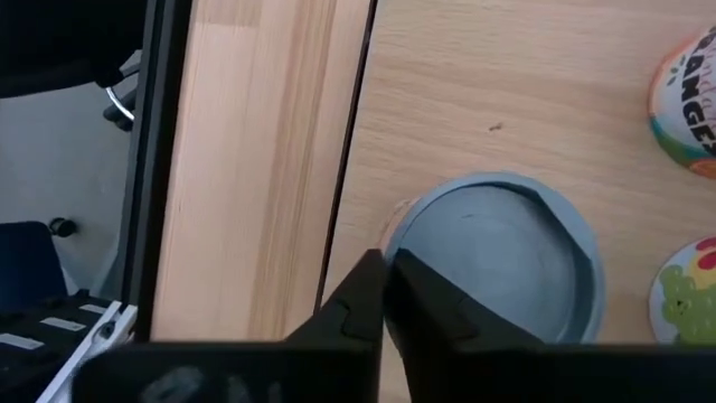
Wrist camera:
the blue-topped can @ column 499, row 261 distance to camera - 0.114 m.
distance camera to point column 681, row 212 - 0.146 m.
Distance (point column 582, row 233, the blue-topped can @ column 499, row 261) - 0.026 m.
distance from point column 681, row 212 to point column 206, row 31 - 0.265 m.
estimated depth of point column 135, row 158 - 0.237 m.
